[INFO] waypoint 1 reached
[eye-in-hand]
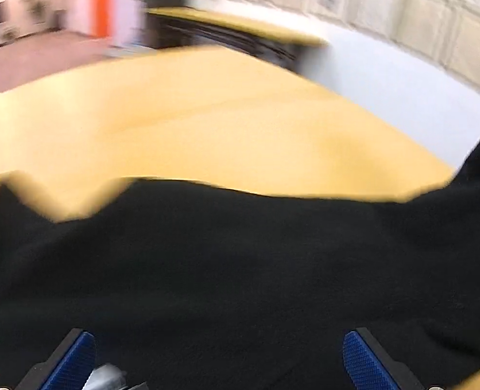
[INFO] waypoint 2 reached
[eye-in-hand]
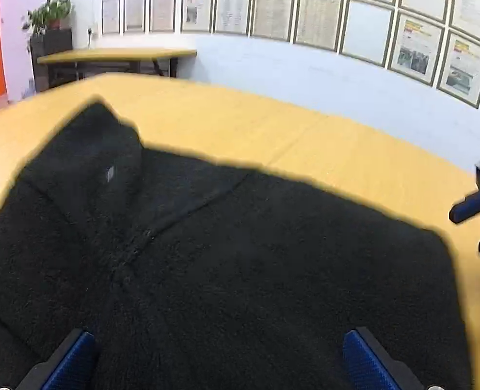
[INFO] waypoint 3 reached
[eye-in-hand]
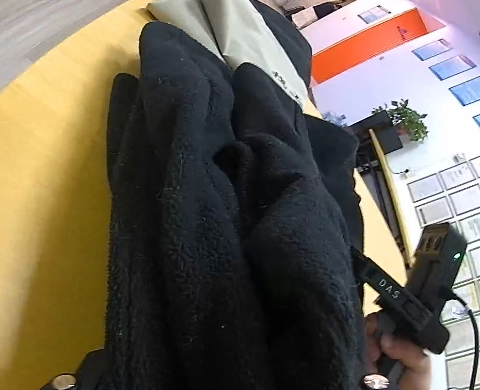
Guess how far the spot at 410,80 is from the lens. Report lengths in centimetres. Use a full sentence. The range from the camera to the spot at 410,80 is 360.6 cm.
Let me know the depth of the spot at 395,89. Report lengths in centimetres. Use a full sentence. The distance from the camera to the spot at 395,89 is 369.2 cm.
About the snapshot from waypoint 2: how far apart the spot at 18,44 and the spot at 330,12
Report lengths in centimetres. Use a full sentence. A straight line from the spot at 18,44 to the spot at 330,12 would be 380.6 cm long.
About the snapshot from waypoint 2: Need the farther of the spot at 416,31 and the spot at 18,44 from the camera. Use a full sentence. Of the spot at 416,31 and the spot at 18,44, the one sitting further away is the spot at 18,44.
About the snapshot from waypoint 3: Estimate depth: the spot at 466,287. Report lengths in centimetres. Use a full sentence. The distance between the lens and the spot at 466,287 is 161.5 cm.
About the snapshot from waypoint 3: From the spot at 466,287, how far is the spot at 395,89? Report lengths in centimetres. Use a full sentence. The distance of the spot at 466,287 from the spot at 395,89 is about 301.4 cm.
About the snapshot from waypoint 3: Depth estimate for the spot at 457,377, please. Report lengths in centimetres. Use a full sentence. From the lens, the spot at 457,377 is about 127.0 cm away.
